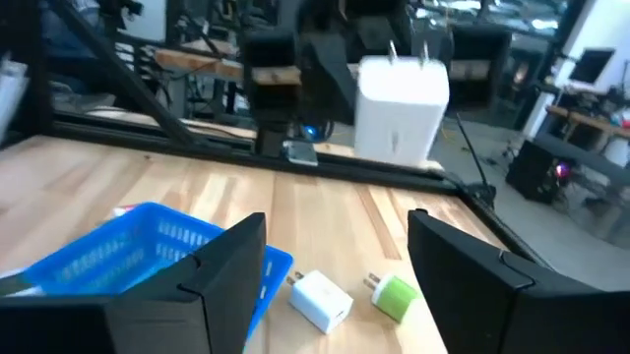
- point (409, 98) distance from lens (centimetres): 14
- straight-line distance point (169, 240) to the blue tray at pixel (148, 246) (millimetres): 23
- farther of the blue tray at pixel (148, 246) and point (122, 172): point (122, 172)
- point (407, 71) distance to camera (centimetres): 14
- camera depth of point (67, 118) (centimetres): 52
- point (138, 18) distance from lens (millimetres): 1470
